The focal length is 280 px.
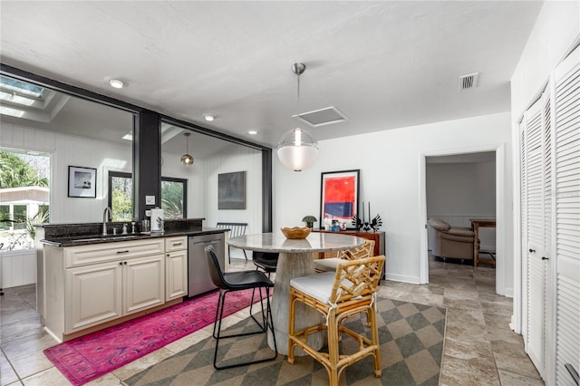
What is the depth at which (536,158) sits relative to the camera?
195 centimetres

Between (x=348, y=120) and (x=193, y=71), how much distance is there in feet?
7.46

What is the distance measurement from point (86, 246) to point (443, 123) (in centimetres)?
466

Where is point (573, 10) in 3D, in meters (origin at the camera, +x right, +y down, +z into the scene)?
(1.37, -0.88, 1.33)

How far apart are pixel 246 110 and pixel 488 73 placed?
8.69ft

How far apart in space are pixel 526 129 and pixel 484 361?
1.82 meters

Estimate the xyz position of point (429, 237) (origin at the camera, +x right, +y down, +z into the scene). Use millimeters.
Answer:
(3113, 1004, 6164)

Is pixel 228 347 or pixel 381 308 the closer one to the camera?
pixel 228 347

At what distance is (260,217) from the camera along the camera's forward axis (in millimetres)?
5902

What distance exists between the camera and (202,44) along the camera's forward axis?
7.10 feet

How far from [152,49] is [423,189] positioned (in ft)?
12.6

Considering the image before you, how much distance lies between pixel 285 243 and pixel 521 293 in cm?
211

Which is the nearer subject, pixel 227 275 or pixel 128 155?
pixel 227 275

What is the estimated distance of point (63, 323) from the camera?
2.35m

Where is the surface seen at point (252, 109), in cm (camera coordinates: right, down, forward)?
(-49, -109, 357)

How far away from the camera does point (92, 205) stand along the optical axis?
5016 millimetres

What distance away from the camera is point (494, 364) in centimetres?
200

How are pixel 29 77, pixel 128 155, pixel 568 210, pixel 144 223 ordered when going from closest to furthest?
pixel 568 210 → pixel 29 77 → pixel 144 223 → pixel 128 155

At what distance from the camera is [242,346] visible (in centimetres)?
228

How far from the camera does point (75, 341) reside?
2385mm

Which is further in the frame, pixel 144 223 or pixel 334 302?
pixel 144 223

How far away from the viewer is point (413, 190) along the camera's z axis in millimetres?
4262

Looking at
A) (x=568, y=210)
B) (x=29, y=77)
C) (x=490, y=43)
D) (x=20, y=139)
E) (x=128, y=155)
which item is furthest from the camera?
(x=128, y=155)
